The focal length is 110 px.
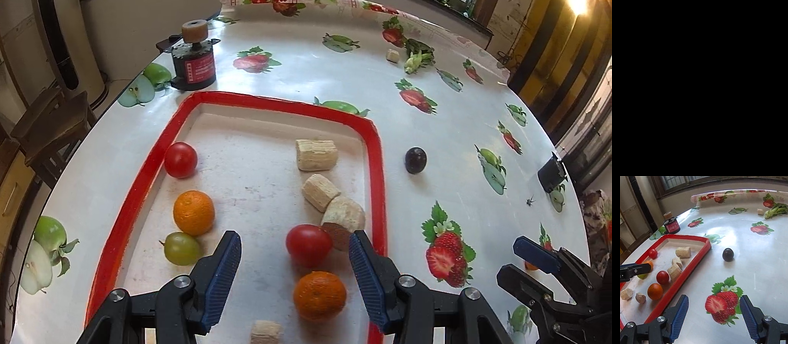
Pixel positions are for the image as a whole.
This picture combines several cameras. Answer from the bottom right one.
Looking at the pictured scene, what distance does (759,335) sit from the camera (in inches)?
2.22

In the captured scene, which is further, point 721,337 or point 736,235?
point 736,235

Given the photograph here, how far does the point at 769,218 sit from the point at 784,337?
1.348ft

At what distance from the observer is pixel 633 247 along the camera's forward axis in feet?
4.509

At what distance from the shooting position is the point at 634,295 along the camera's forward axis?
0.827ft

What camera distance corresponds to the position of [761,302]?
158mm

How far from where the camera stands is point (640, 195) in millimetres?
1413

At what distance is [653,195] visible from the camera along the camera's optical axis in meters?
1.622

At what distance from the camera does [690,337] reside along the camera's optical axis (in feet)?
0.490

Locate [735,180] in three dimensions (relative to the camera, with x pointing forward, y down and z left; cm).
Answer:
(102.3, -93.4, -33.4)

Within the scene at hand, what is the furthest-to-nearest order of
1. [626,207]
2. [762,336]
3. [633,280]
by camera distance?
[626,207] > [633,280] > [762,336]

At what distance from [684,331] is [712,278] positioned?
118 millimetres

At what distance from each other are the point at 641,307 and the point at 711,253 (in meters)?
0.223

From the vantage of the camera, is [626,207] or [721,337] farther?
[626,207]

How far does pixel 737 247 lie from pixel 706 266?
0.092 metres

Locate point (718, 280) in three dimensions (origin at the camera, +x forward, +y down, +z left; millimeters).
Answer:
(218, 40, -30)

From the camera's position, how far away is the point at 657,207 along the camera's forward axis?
176.9cm
